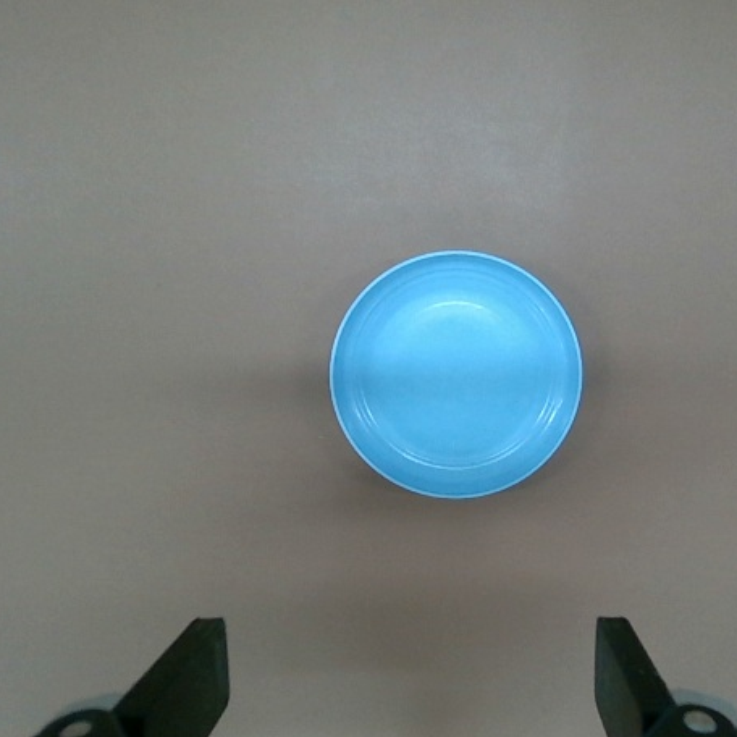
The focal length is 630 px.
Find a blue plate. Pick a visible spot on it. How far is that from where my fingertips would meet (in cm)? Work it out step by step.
Where the fingertips would meet: pixel (413, 631), depth ≈ 16.4 cm
Blue plate: pixel (456, 359), depth ≈ 50.8 cm
Ahead = object depth - fingertip depth = 50.8 - 16.4 = 34.4 cm
Right of the fingertips ≈ 1.3 cm
Down from the fingertips ≈ -9.1 cm
Straight-line distance = √(ahead² + right² + down²) = √(34.4² + 1.3² + (-9.1)²) = 35.6 cm
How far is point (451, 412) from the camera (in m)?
0.52
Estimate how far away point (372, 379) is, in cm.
50.6
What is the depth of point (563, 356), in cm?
49.7
